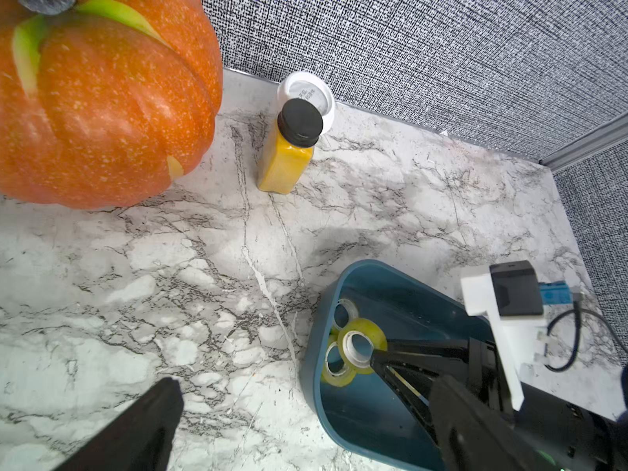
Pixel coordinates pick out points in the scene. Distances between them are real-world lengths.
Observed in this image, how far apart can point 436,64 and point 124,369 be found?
21.57 inches

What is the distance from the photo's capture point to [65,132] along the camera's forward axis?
152 mm

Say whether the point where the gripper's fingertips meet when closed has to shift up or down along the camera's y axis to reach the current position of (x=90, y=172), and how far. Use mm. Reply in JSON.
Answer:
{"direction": "up", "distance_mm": 91}

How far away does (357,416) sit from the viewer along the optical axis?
0.285 metres

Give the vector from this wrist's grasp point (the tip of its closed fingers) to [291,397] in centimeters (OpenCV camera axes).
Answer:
(-1.9, 10.3, 17.2)

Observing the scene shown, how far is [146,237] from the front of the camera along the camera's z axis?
0.250m

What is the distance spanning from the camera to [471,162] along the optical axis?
535mm

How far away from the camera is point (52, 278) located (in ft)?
0.687

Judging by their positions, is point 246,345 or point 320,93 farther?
point 320,93

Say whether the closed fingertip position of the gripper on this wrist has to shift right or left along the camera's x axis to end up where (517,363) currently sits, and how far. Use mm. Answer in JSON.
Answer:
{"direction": "right", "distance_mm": 150}

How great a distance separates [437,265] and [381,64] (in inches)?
11.86

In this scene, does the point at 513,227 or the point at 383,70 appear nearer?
the point at 383,70

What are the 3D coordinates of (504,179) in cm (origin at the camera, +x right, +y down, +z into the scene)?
(39.1, -10.7, 56.8)

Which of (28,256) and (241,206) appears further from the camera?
(241,206)

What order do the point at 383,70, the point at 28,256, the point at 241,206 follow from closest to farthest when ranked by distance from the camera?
1. the point at 28,256
2. the point at 241,206
3. the point at 383,70

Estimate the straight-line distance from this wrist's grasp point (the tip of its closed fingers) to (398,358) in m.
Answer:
0.167

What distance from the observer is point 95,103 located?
6.05 inches

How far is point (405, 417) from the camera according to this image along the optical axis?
1.011 feet

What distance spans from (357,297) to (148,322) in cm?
22.4

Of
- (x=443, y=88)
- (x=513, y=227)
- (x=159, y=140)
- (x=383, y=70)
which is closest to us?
(x=159, y=140)

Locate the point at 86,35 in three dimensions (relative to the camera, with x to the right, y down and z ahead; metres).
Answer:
(-0.138, -0.113, 0.155)

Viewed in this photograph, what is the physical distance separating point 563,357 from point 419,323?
330 millimetres

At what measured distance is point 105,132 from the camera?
16.0cm

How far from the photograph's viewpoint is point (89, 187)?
17.7 cm

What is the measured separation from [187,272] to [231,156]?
140 mm

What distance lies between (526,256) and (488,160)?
0.629 ft

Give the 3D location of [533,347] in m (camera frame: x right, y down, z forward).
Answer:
(0.156, 0.075, 0.195)
